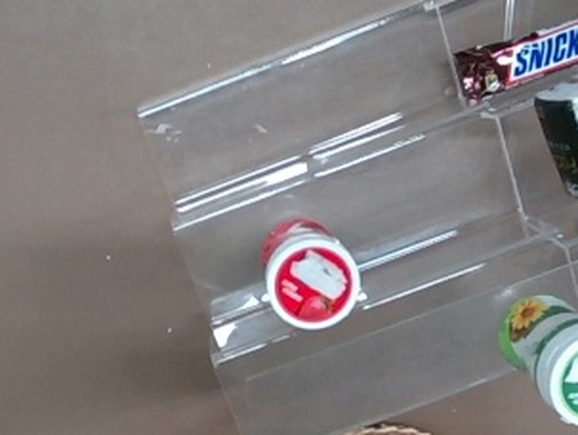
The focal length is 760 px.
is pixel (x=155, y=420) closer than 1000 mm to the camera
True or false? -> True
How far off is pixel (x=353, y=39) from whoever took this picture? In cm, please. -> It's roughly 56.5 cm from the lens.
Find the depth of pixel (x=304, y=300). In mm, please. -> It's about 420 mm away.
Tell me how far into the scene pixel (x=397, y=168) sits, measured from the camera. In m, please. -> Somewhere near 0.583 m.
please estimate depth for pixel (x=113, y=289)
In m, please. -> I'd say 0.590 m.
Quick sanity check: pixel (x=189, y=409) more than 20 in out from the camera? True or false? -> True
